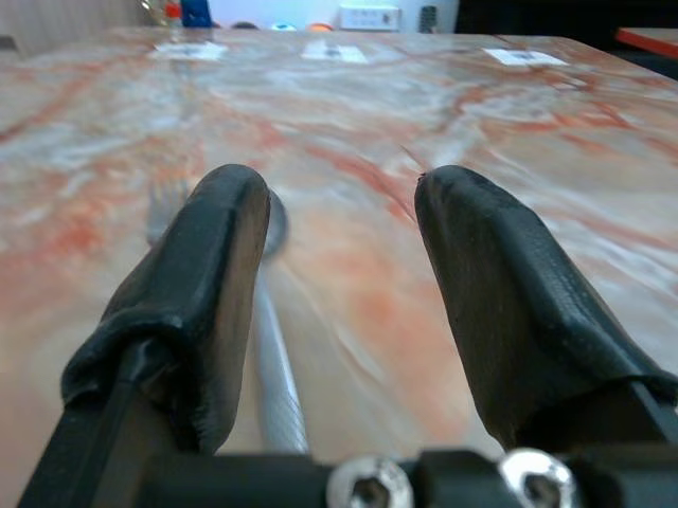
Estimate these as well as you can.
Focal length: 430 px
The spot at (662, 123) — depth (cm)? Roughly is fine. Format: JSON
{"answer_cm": 42}
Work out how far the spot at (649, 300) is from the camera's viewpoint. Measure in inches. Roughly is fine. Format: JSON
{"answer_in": 8}
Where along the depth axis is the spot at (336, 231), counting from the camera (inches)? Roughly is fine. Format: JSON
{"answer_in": 10}
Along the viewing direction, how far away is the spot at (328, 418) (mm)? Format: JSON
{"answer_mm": 150}
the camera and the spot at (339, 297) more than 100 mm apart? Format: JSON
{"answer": true}
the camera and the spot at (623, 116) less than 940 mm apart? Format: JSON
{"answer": true}
